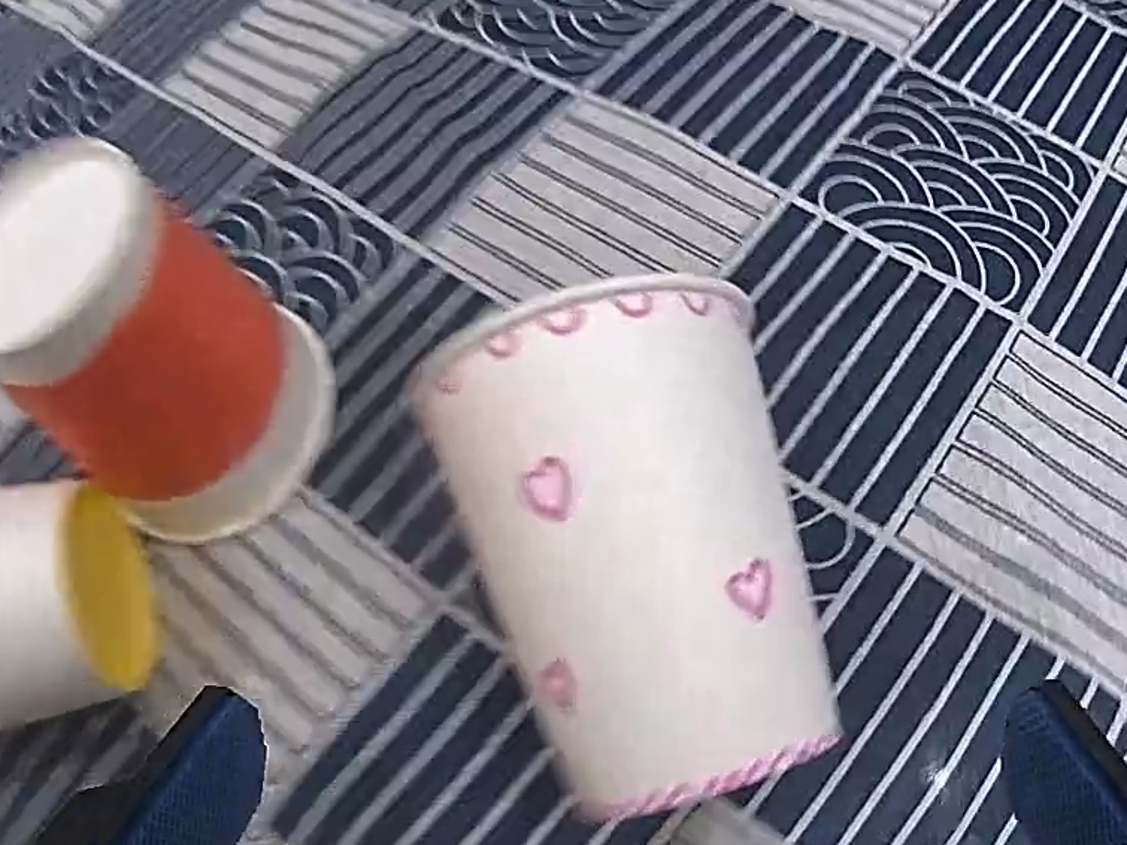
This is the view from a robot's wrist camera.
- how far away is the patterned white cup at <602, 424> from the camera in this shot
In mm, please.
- approximately 155 millimetres
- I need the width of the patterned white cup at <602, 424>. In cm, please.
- approximately 5.6 centimetres
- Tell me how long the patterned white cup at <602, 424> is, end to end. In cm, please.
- approximately 9.1 centimetres
